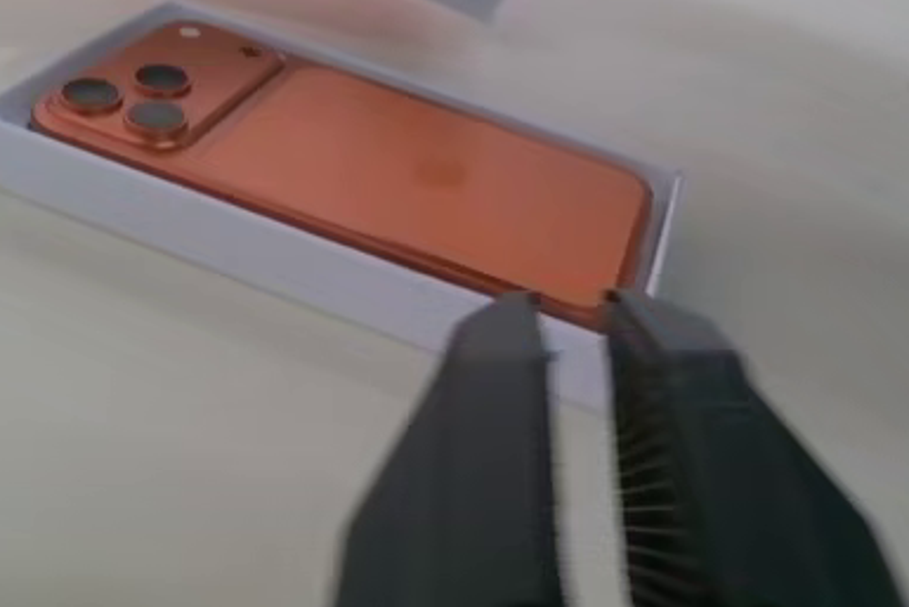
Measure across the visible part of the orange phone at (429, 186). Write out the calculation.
True span ≈ 15.8 cm
Opposite edges: (89, 71), (635, 256)
Span in the image = √((635 − 89)² + (256 − 71)²) = 576 px
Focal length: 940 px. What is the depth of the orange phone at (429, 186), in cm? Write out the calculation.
Distance from the camera = focal length × true span ÷ span in the image = 940 × 15.8 ÷ 576 = 25.8 cm
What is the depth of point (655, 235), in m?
0.263
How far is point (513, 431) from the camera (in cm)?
7.1
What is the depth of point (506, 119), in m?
0.288
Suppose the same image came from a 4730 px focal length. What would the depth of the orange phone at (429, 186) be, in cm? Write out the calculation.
Distance from the camera = focal length × true span ÷ span in the image = 4730 × 15.8 ÷ 576 = 129.7 cm
